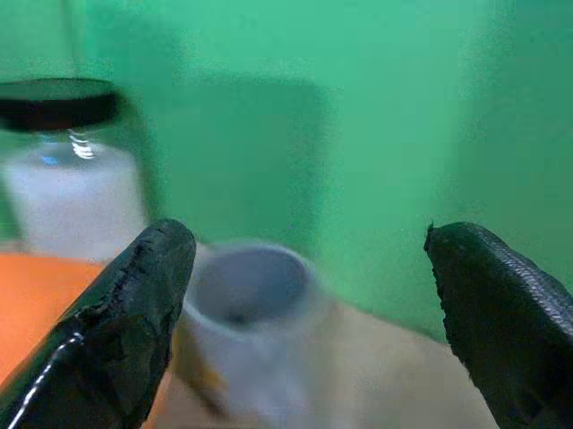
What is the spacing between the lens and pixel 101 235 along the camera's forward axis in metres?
0.323

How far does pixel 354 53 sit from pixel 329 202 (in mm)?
102

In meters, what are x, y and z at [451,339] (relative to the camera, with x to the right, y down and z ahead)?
(0.040, 0.032, 0.089)

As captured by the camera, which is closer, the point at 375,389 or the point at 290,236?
the point at 375,389

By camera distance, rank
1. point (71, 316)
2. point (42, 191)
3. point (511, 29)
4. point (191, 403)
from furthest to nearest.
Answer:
point (42, 191) → point (191, 403) → point (511, 29) → point (71, 316)

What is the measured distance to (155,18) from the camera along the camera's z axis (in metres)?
0.287

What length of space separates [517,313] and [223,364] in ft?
0.526

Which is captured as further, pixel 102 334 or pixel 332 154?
pixel 332 154

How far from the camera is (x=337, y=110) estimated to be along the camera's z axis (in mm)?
236

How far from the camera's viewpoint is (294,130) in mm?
260

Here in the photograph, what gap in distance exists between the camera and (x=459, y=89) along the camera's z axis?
19.4cm

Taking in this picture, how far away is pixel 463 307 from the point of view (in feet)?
0.270

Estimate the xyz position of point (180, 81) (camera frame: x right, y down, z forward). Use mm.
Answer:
(-88, -106, 298)

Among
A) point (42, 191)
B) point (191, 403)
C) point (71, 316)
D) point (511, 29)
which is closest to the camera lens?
point (71, 316)

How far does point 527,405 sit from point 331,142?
20.1 centimetres

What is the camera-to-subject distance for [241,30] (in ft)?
0.820

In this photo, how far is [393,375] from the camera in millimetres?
241

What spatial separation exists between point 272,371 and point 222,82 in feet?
0.675

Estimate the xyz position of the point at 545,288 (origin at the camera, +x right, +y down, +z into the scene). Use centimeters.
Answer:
(4.7, 1.4, 6.5)

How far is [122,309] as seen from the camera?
0.063 metres

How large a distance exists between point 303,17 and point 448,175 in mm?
131

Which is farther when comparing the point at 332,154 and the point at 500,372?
the point at 332,154

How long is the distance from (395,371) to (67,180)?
28.7 centimetres
